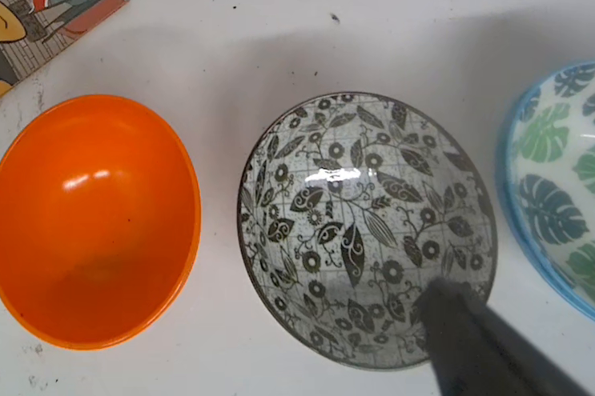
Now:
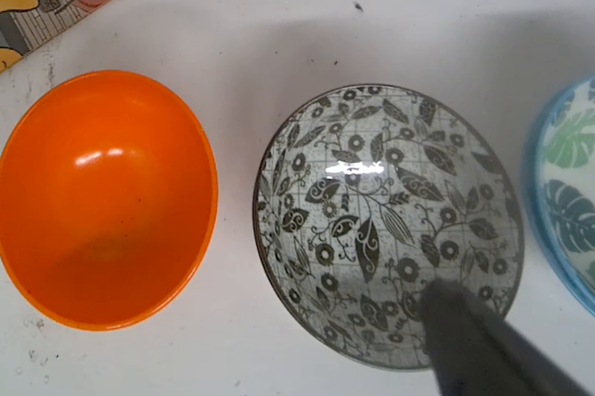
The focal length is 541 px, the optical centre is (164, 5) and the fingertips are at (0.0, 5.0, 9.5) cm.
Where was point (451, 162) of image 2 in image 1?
[426, 163]
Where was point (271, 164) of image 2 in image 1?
[253, 176]
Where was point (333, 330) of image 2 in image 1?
[319, 335]
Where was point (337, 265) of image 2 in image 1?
[324, 271]
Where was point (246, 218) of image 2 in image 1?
[232, 230]
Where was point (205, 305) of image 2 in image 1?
[196, 319]
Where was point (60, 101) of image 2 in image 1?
[46, 127]
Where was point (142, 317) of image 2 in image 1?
[133, 332]
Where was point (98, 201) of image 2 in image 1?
[87, 223]
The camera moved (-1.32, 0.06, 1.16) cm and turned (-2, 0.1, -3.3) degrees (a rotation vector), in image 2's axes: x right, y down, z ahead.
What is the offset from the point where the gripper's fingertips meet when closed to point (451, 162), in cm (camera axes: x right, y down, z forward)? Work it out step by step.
In image 1: (426, 163)
Lens distortion: small
Without the rotation = (426, 163) rotated by (2, -0.1, 3.3) degrees = (413, 157)
Parallax in x = 413 - 451 = -38 px
Pixels from centre = 413 - 164 = 249 px
Depth = (focal length · move right - pixels from centre · move ahead) / parallax = (541 · (-1.32) - 249 · 1.16) / (-38) = (-714.12 - 288.84) / (-38) = -1002.96 / (-38) = 26.4 cm
Right of the camera ≈ 14.1 cm
Down from the camera ≈ 7.2 cm
Offset = (right, down, depth) - fingertips = (14.1, 7.2, 26.4) - (0.0, 5.0, 9.5) = (14.1, 2.2, 16.9) cm
Between the fingers? no
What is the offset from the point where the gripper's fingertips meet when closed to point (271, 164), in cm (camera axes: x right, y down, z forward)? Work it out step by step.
In image 1: (253, 176)
Lens distortion: small
Without the rotation = (253, 176) rotated by (2, -0.1, 3.3) degrees = (242, 160)
Parallax in x = 242 - 271 = -29 px
Pixels from centre = 242 - 164 = 78 px
Depth = (focal length · move right - pixels from centre · move ahead) / parallax = (541 · (-1.32) - 78 · 1.16) / (-29) = (-714.12 - 90.48) / (-29) = -804.6 / (-29) = 27.7 cm
Right of the camera ≈ 5.5 cm
Down from the camera ≈ 7.7 cm
Offset = (right, down, depth) - fingertips = (5.5, 7.7, 27.7) - (0.0, 5.0, 9.5) = (5.5, 2.7, 18.2) cm
Between the fingers? no
